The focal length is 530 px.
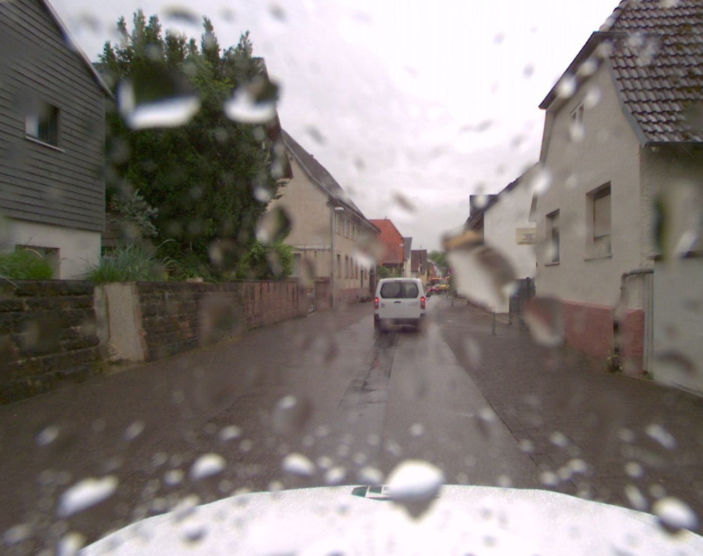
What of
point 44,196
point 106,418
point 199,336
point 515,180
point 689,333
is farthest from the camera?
point 515,180

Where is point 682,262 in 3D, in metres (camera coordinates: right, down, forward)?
(4.39, -0.20, 6.73)

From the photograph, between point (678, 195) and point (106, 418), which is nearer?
point (106, 418)

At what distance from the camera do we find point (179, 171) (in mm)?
12880

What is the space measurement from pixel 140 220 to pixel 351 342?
5.82m

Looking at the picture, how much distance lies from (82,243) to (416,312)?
10.0 meters

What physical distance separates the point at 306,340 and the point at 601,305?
756 centimetres

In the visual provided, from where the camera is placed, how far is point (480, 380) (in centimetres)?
808

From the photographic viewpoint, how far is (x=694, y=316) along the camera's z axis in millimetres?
6454

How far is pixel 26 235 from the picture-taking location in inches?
352

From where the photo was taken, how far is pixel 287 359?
10.6m

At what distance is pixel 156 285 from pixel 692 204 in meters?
9.35

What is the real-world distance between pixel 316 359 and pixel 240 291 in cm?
506

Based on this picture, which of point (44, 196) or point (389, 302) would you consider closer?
point (44, 196)

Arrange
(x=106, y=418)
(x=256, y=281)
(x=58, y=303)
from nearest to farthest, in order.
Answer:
(x=106, y=418) → (x=58, y=303) → (x=256, y=281)

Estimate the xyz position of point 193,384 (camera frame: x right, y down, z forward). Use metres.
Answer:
(-2.28, 1.54, 7.90)

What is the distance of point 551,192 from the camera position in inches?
530

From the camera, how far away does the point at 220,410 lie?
6.35m

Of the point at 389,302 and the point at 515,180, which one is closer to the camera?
the point at 389,302

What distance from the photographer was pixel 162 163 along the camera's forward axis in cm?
1243

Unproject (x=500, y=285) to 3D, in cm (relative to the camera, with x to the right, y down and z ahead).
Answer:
(776, 41, 2682)

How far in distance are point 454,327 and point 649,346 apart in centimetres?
1104

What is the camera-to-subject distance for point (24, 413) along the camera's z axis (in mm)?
6031
